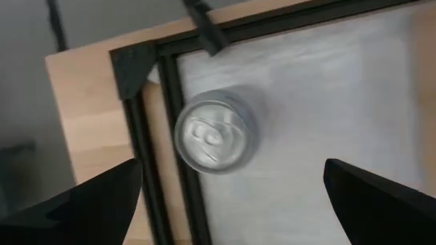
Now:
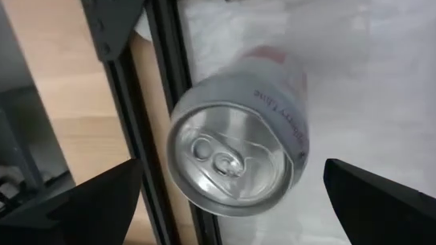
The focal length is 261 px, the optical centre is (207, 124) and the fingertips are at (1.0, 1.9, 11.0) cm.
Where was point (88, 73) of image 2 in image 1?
[108, 111]
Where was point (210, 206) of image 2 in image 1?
[205, 171]
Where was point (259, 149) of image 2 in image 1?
[231, 127]
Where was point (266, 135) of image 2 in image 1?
[233, 121]
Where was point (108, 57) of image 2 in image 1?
[126, 97]
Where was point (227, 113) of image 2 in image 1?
[211, 110]
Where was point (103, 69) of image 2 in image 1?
[122, 105]
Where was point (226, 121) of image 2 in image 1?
[211, 112]
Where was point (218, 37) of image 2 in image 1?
[206, 81]
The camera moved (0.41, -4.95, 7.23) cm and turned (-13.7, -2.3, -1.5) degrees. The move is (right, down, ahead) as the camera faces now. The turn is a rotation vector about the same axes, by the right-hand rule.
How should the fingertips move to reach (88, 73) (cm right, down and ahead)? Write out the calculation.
In image 1: (108, 111)
Lens distortion: small
Without the rotation = (108, 111) rotated by (13.7, 2.3, 1.5) degrees = (117, 45)
Disparity in x = 117 - 88 = 29 px
Pixels from centre = 117 - 207 = -90 px
Depth = (focal length * move right - pixels from centre * move ahead) / disparity = (261 * 0.41 - (-90) * 7.23) / 29 = (107.01 - (-650.7)) / 29 = 757.71 / 29 = 26.1 cm
Right of the camera = (x - centre x) * depth / focal length = (88 - 207) * 26.1 / 261 = -11.9 cm
Down from the camera = (y - centre y) * depth / focal length = (73 - 124) * 26.1 / 261 = -5.1 cm
Offset = (right, down, depth) - fingertips = (-11.9, -5.1, 26.1) - (1.0, 1.9, 11.0) = (-12.9, -7.0, 15.1) cm
Would closing now pinch that exact spot? no
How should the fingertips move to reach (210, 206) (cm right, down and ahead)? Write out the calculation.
In image 1: (205, 171)
Lens distortion: small
Without the rotation = (205, 171) rotated by (13.7, 2.3, 1.5) degrees = (215, 108)
Disparity in y = 108 - 206 = -98 px
Pixels from centre = 108 - 124 = -16 px
Depth = (focal length * move down - pixels from centre * move ahead) / disparity = (261 * (-4.95) - (-16) * 7.23) / (-98) = (-1291.95 - (-115.68)) / (-98) = -1176.27 / (-98) = 12.0 cm
Right of the camera = (x - centre x) * depth / focal length = (210 - 207) * 12.0 / 261 = 0.1 cm
Down from the camera = (y - centre y) * depth / focal length = (206 - 124) * 12.0 / 261 = 3.8 cm
Offset = (right, down, depth) - fingertips = (0.1, 3.8, 12.0) - (1.0, 1.9, 11.0) = (-0.9, 1.9, 1.0) cm
Would closing now pinch that exact spot? no
